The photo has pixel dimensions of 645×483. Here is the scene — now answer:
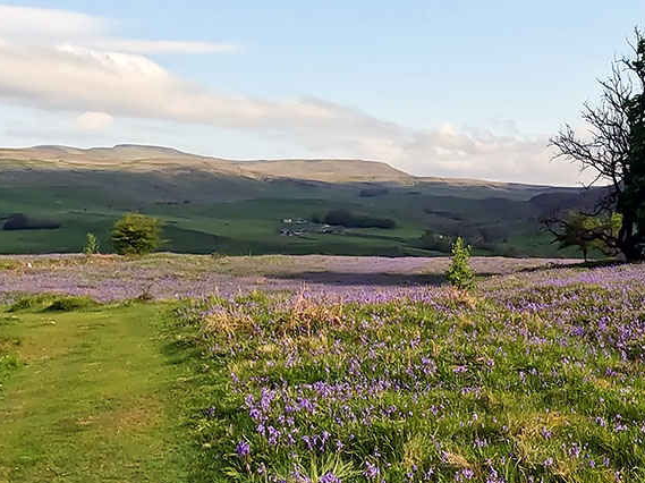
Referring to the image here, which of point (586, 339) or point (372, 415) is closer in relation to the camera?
point (372, 415)

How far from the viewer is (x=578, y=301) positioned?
16.7 metres

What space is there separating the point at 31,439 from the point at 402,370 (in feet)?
17.2

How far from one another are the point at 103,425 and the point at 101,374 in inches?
138

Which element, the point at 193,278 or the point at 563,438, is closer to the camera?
the point at 563,438

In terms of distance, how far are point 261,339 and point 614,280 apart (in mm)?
12915

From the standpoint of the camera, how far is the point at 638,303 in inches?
603

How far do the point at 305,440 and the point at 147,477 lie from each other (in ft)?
5.75

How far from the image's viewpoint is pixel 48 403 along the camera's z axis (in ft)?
36.2

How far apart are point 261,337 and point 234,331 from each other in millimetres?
904

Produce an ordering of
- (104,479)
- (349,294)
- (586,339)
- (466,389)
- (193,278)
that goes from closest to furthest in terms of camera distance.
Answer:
(104,479), (466,389), (586,339), (349,294), (193,278)

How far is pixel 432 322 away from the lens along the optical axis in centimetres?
1415

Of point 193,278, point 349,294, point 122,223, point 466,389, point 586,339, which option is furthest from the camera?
point 122,223

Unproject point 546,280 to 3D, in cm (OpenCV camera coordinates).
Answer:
(837, 146, 2474)

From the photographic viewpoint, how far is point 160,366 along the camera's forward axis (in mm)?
13167

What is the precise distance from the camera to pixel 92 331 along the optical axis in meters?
18.3

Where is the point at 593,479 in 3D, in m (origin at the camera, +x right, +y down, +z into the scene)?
(2.46, 2.15, 6.10)

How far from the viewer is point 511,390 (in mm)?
9419

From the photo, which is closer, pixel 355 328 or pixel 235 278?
pixel 355 328

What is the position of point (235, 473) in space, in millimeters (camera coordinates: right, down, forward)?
(-890, 2393, 7182)

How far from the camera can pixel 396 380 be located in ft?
33.7

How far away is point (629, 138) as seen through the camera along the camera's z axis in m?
38.0

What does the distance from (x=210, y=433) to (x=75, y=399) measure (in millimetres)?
3424
